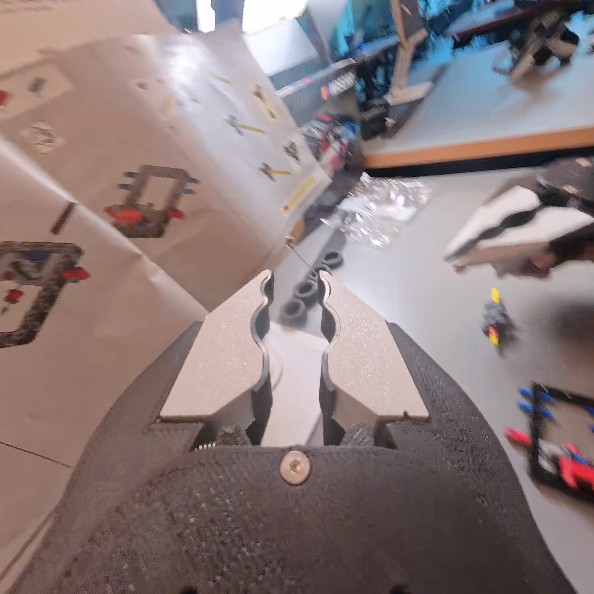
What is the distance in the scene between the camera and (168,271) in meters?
0.19

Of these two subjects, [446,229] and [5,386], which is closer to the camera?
[5,386]

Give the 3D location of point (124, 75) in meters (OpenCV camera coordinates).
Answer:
(-0.123, -0.158, 0.178)

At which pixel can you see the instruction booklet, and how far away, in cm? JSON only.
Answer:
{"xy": [128, 161], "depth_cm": 17.5}

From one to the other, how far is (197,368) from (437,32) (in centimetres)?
601.3

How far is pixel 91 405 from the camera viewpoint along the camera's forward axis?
0.14 metres

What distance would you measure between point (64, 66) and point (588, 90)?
92.5cm

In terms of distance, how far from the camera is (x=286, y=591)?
3.7 cm

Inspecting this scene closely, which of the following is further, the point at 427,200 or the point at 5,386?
the point at 427,200

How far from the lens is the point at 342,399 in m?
0.07

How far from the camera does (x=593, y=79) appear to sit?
0.57 m

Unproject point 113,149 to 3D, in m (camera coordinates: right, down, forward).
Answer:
(-0.126, -0.101, 0.171)

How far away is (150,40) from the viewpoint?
7.78 inches

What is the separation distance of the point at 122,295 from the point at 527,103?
2.982ft

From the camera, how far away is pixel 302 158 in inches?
12.36

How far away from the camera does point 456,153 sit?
1.816 ft

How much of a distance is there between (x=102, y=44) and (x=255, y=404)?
25.8 cm

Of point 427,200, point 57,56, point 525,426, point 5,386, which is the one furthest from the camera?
point 427,200
